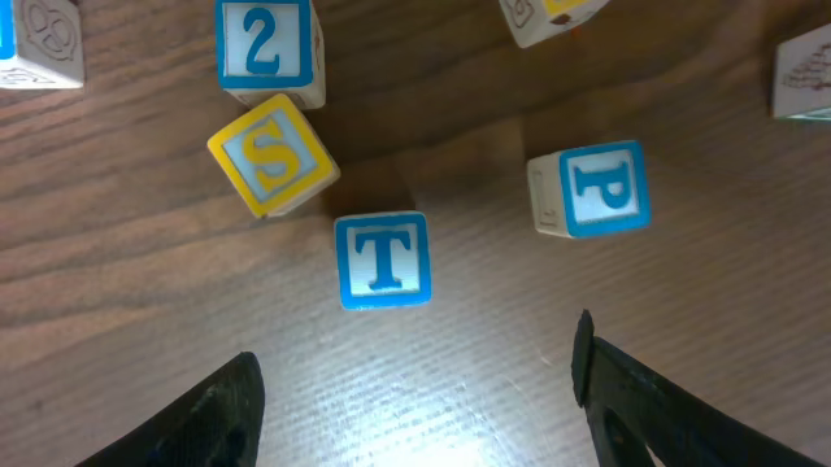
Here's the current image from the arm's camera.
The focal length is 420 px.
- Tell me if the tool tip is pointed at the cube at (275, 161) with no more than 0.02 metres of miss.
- Nope.
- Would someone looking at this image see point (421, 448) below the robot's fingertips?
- Yep.
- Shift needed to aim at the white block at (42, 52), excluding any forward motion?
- 0.122 metres left / 0.068 metres up.
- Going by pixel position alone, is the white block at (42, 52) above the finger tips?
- Yep.
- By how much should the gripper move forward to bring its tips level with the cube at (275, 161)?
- Approx. 0.061 metres.
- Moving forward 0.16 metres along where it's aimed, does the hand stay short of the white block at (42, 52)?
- Nope.
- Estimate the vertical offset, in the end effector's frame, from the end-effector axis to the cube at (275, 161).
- 0.035 metres up.
